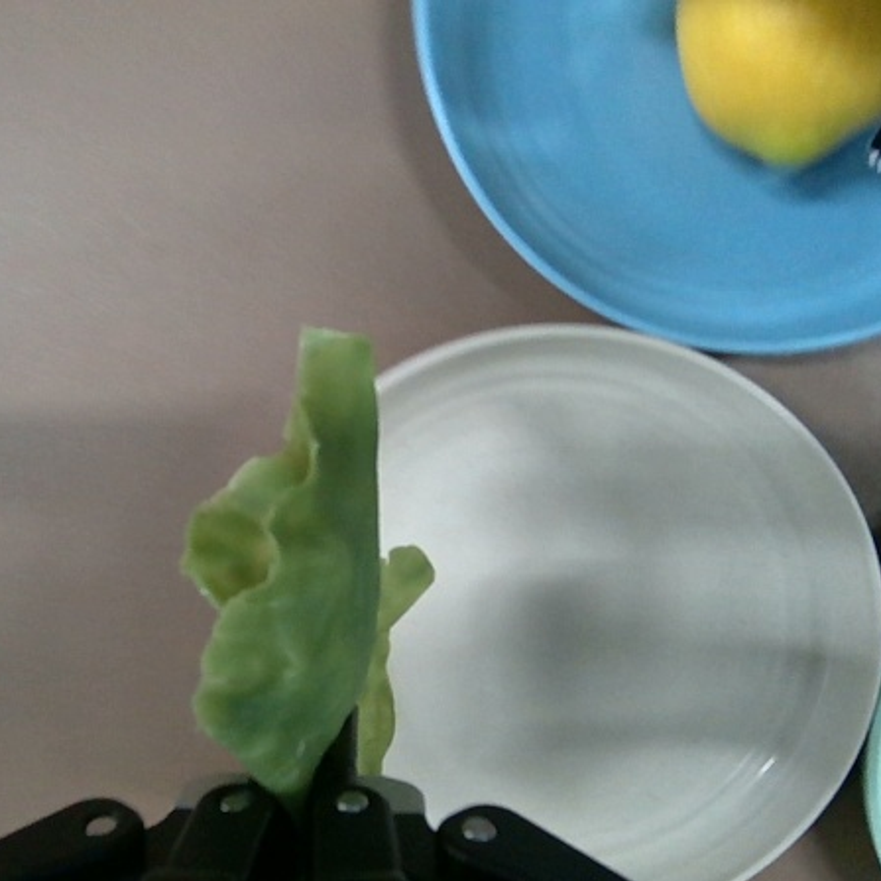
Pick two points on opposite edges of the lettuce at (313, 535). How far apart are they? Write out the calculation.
Actual size ≈ 7.9 cm
Edges: (252, 776), (364, 338)
Size in pixels = √((364 − 252)² + (776 − 338)²) = 452 px
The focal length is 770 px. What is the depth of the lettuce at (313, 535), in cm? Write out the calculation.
Distance from the camera = focal length × actual size ÷ size in pixels = 770 × 7.9 ÷ 452 = 13.5 cm
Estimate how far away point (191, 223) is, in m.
0.25
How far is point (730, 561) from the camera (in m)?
0.24
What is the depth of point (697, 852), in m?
0.25
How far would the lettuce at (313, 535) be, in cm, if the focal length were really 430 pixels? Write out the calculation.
Distance from the camera = focal length × actual size ÷ size in pixels = 430 × 7.9 ÷ 452 = 7.5 cm
